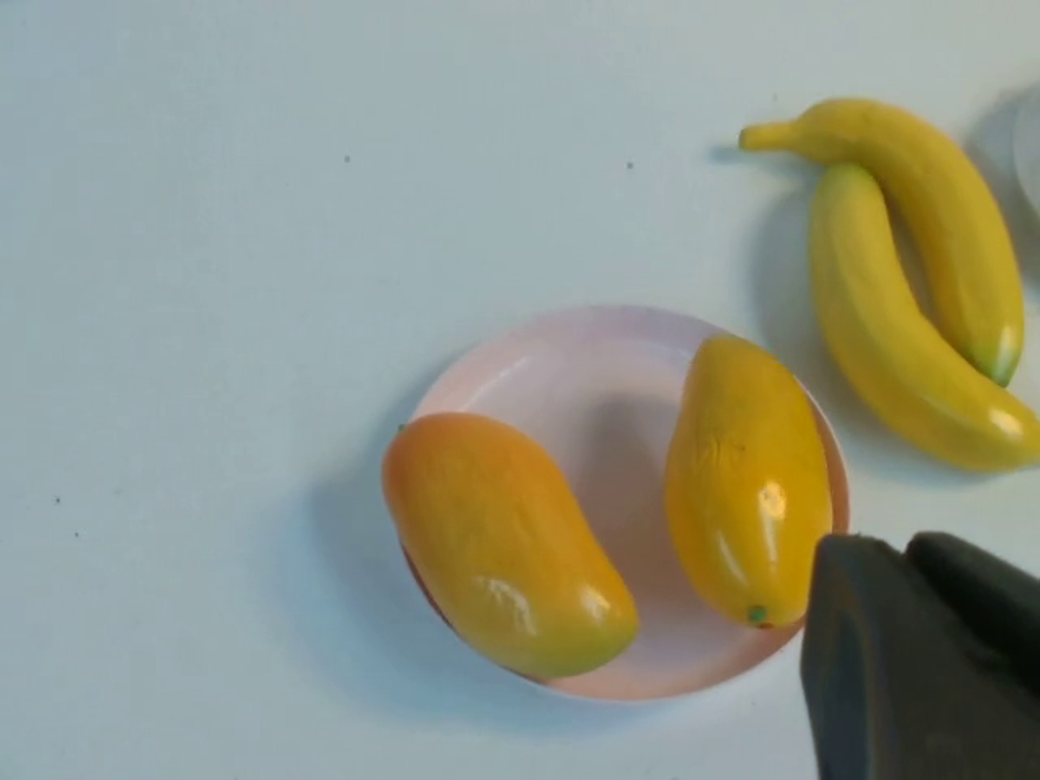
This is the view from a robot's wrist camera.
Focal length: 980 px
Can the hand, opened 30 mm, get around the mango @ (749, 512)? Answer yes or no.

No

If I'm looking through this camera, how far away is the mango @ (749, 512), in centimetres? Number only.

34.4

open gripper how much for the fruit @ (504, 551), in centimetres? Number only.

6.5

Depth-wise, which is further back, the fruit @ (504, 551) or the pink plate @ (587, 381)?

pink plate

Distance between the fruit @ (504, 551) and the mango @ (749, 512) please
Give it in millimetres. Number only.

87

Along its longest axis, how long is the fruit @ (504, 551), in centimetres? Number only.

11.4

